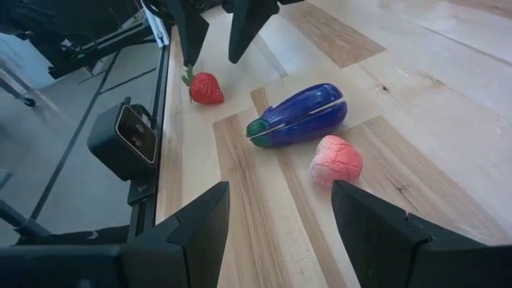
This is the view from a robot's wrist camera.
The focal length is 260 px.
the purple-blue eggplant is the destination; in depth from the camera, the strawberry at (205,92) goes closer
If the purple-blue eggplant were picked up and set down at the strawberry at (205,92), it would have traveled across the image to the left.
